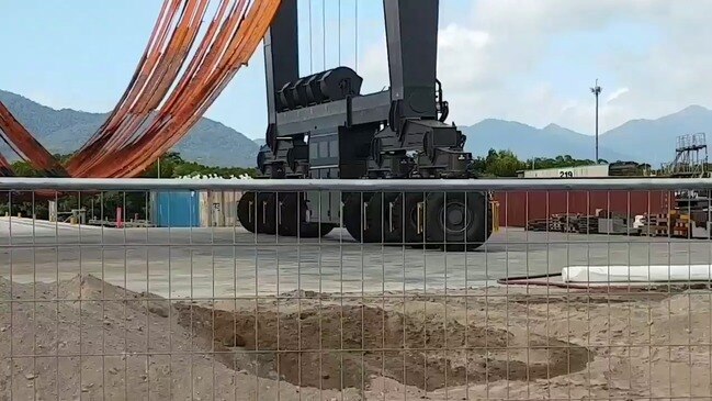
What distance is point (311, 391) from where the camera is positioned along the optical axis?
6723 mm

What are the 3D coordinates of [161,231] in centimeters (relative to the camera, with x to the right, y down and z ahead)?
(-114, 18, 558)

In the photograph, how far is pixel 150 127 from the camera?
92.3ft

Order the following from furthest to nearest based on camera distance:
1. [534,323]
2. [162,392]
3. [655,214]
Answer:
[534,323]
[655,214]
[162,392]

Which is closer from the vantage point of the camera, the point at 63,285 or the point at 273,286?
the point at 273,286

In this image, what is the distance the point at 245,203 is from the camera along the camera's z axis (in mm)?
7145

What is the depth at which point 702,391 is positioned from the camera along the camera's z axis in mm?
6992

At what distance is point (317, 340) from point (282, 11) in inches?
846

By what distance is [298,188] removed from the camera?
562cm

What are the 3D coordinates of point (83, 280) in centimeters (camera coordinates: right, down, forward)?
(-213, 63, 740)

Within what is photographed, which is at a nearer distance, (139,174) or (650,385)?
(650,385)

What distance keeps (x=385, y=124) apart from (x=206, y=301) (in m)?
16.7

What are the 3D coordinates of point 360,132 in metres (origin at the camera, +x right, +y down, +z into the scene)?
(0.11, -1.77, 24.61)

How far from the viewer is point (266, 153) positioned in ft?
99.8

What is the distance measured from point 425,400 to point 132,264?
2232 mm

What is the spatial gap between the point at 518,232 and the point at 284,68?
23.4 metres

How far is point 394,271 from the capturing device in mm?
6129

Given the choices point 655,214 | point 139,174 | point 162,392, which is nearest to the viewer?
point 162,392

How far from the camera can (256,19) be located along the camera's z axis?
1005 inches

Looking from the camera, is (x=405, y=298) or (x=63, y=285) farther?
(x=63, y=285)

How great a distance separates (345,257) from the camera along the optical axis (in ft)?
20.2

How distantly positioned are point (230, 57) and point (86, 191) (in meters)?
20.9

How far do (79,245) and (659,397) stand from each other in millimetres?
4150
